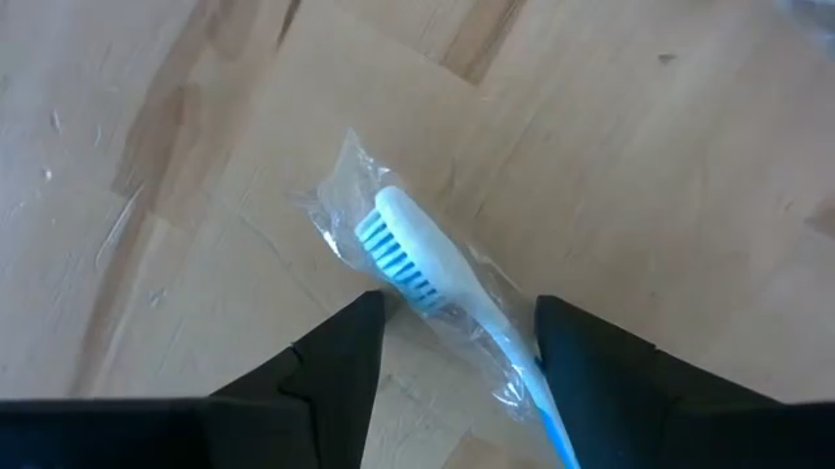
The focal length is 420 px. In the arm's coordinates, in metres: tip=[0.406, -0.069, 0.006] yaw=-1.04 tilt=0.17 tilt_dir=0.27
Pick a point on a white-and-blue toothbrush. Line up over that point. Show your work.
White-and-blue toothbrush: at (424, 266)
Where the gripper would land: (460, 312)
Error right in the image ≈ -0.010 m
Error up in the image ≈ 0.015 m
Image right, in the arm's axes = (cos(yaw), sin(yaw)) = (cos(-1.04), sin(-1.04)) = (0.506, -0.862)
Image up, in the arm's axes = (-sin(yaw), cos(yaw)) = (0.862, 0.506)
Move = error right × image right + error up × image up = -0.010 × (0.506, -0.862) + 0.015 × (0.862, 0.506) = (0.008, 0.016) m
Target = tip + move = (0.406, -0.069) + (0.008, 0.016) = (0.414, -0.053) m
Length of the move = √(0.008² + 0.016²) = 0.018 m
Lined up already (within 0.02 m)? 0.018 < 0.02, so yes
